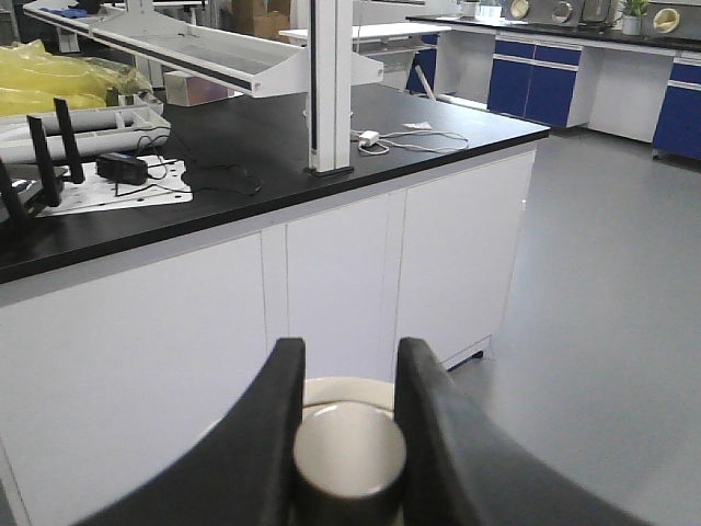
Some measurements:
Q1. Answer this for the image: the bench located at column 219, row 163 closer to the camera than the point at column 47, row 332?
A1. No.

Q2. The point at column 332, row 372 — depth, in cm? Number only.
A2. 138

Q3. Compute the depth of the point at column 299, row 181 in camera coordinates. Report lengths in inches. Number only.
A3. 45

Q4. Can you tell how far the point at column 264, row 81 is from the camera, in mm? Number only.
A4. 1049

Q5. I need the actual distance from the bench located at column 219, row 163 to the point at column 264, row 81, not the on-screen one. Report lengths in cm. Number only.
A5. 25

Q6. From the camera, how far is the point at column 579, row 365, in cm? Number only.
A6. 182

